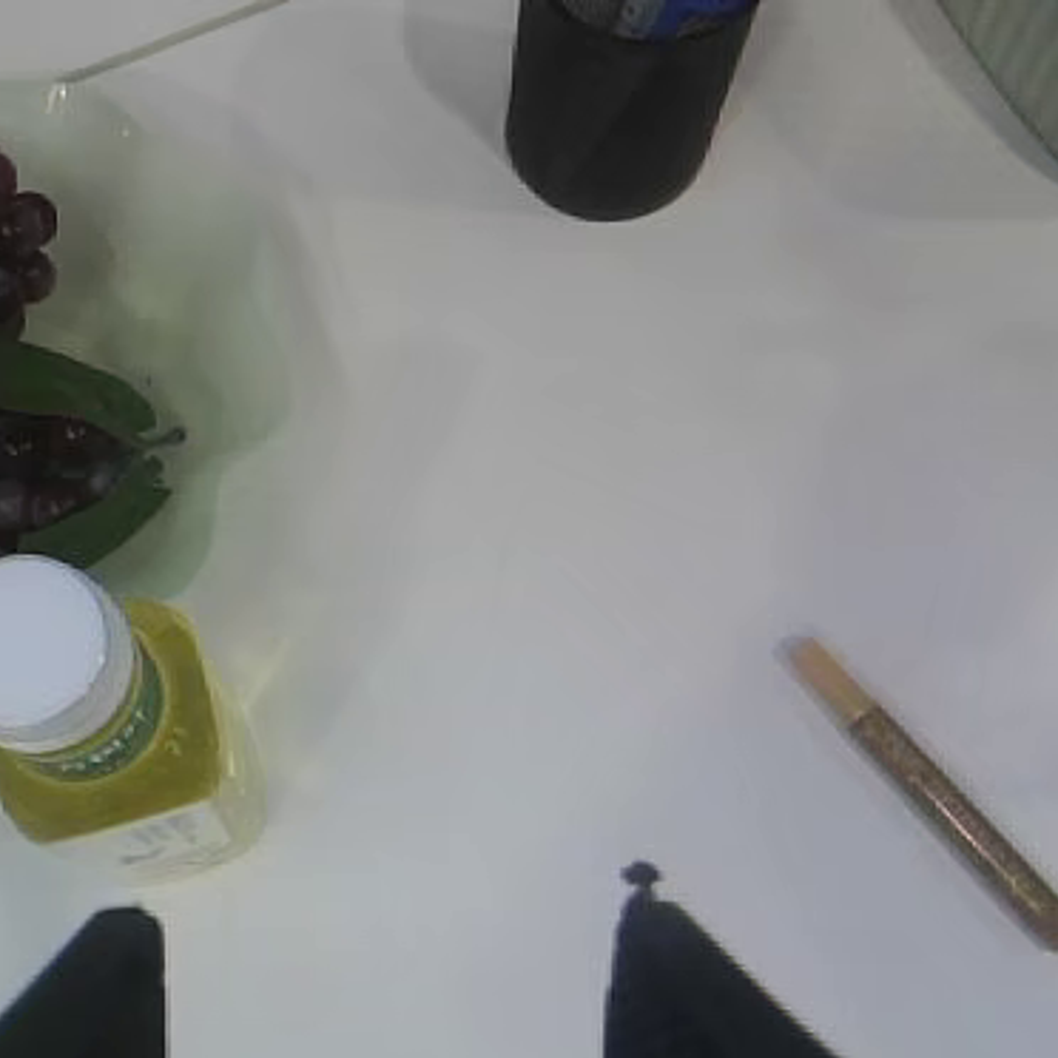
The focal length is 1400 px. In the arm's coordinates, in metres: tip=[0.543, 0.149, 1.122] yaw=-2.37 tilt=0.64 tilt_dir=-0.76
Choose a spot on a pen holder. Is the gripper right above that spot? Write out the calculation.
Pen holder: pixel (615, 115)
Going straight down, the gripper lands at: (399, 1017)
Gap right in the image ~ 0.073 m
Gap up in the image ~ 0.303 m
Image right, in the arm's axes = (cos(yaw), sin(yaw)) = (cos(-2.37), sin(-2.37)) = (-0.717, -0.697)
Image up, in the arm's axes = (-sin(yaw), cos(yaw)) = (0.697, -0.717)
Move = gap right * image right + gap up * image up = 0.073 * (-0.717, -0.697) + 0.303 * (0.697, -0.717) = (0.159, -0.268) m
Goal = tip + move = (0.543, 0.149) + (0.159, -0.268) = (0.702, -0.119) m
Distance to move = sqrt(0.159**2 + (-0.268)**2) = 0.312 m
Lined up (within 0.02 m)? 0.312 >= 0.02, so no
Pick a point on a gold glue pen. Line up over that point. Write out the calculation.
Gold glue pen: pixel (854, 709)
Going straight down, the gripper lands at: (399, 1017)
Gap right in the image ~ 0.156 m
Gap up in the image ~ 0.105 m
Image right, in the arm's axes = (cos(yaw), sin(yaw)) = (cos(-2.37), sin(-2.37)) = (-0.717, -0.697)
Image up, in the arm's axes = (-sin(yaw), cos(yaw)) = (0.697, -0.717)
Move = gap right * image right + gap up * image up = 0.156 * (-0.717, -0.697) + 0.105 * (0.697, -0.717) = (-0.039, -0.184) m
Goal = tip + move = (0.543, 0.149) + (-0.039, -0.184) = (0.504, -0.035) m
Distance to move = sqrt((-0.039)**2 + (-0.184)**2) = 0.188 m
Lined up to begin with (within 0.02 m)? 0.188 >= 0.02, so no
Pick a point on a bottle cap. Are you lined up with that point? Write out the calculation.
Bottle cap: pixel (32, 652)
Going straight down, the gripper lands at: (399, 1017)
Gap right in the image ~ -0.077 m
Gap up in the image ~ 0.072 m
Image right, in the arm's axes = (cos(yaw), sin(yaw)) = (cos(-2.37), sin(-2.37)) = (-0.717, -0.697)
Image up, in the arm's axes = (-sin(yaw), cos(yaw)) = (0.697, -0.717)
Move = gap right * image right + gap up * image up = -0.077 * (-0.717, -0.697) + 0.072 * (0.697, -0.717) = (0.105, 0.002) m
Goal = tip + move = (0.543, 0.149) + (0.105, 0.002) = (0.648, 0.151) m
Distance to move = sqrt(0.105**2 + 0.002**2) = 0.105 m
Lined up (within 0.02 m)? 0.105 >= 0.02, so no
